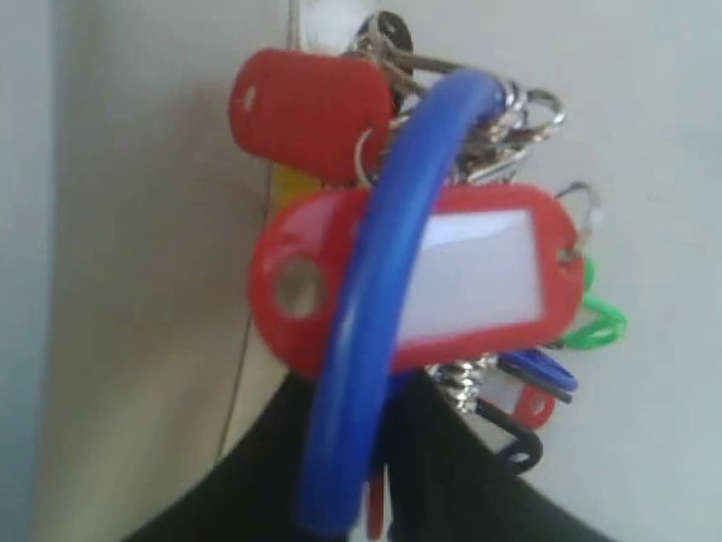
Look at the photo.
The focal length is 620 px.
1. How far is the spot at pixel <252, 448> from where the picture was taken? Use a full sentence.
The camera is separated from the spot at pixel <252, 448> by 3.3 inches.
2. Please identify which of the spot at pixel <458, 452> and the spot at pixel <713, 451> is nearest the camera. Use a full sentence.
Depth-wise, of the spot at pixel <458, 452> and the spot at pixel <713, 451>, the nearer is the spot at pixel <458, 452>.
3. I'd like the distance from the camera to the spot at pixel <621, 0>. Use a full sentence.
The camera sees the spot at pixel <621, 0> at a depth of 7.6 inches.
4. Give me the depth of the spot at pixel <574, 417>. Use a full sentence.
The spot at pixel <574, 417> lies at roughly 8.3 inches from the camera.
